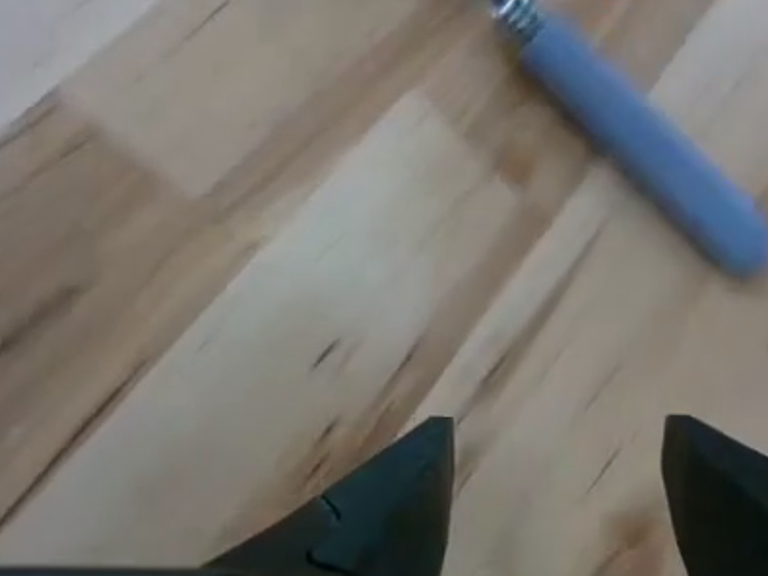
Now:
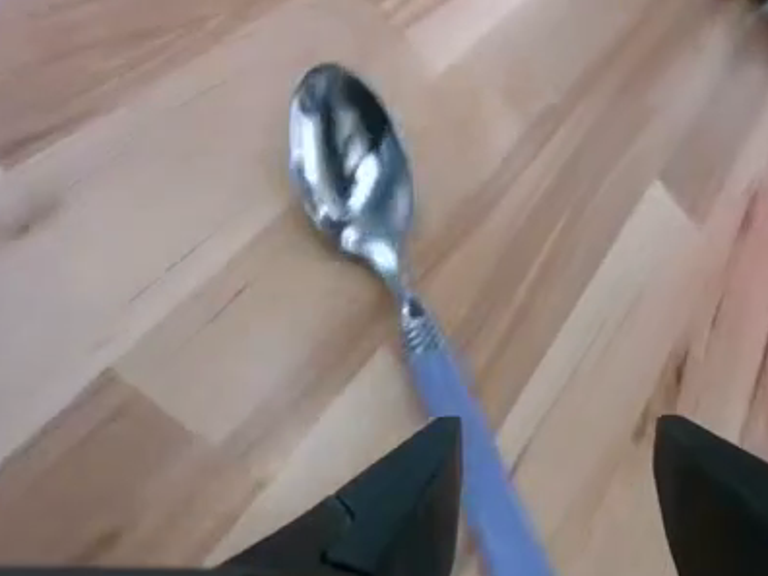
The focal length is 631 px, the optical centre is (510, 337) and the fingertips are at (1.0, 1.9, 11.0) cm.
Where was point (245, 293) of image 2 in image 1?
[228, 9]
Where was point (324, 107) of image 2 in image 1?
out of view
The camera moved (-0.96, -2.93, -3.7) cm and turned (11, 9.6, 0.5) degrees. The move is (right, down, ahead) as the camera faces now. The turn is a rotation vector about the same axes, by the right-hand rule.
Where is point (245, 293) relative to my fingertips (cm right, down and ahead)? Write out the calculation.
Same point in image 1: (228, 9)
Lens distortion: small
Without the rotation = (228, 9) rotated by (-11, -9.6, -0.5) degrees = (117, 132)
Shift in y = 132 - 293 = -161 px
Pixels from centre = 132 - 337 = -205 px
Depth = (focal length * move down - pixels from centre * move ahead) / shift = (631 * (-2.93) - (-205) * (-3.7)) / (-161) = (-1848.83 - 758.5) / (-161) = -2607.33 / (-161) = 16.2 cm
Right of the camera = (x - centre x) * depth / focal length = (245 - 510) * 16.2 / 631 = -6.8 cm
Down from the camera = (y - centre y) * depth / focal length = (293 - 337) * 16.2 / 631 = -1.1 cm
From the fingertips = (right, down, depth) - fingertips = (-6.8, -1.1, 16.2) - (1.0, 1.9, 11.0) = (-7.8, -3.0, 5.2) cm
Between the fingers? no
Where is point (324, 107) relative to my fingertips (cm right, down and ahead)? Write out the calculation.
Same point in image 1: out of view, so can't triangulate
Depth: about 16.8 cm
Right of the camera = (x - centre x) * depth / focal length = (324 - 510) * 16.8 / 631 = -5.0 cm
Down from the camera = (y - centre y) * depth / focal length = (107 - 337) * 16.8 / 631 = -6.1 cm
From the fingertips = (right, down, depth) - fingertips = (-5.0, -6.1, 16.8) - (1.0, 1.9, 11.0) = (-6.0, -8.0, 5.8) cm
Between the fingers? no
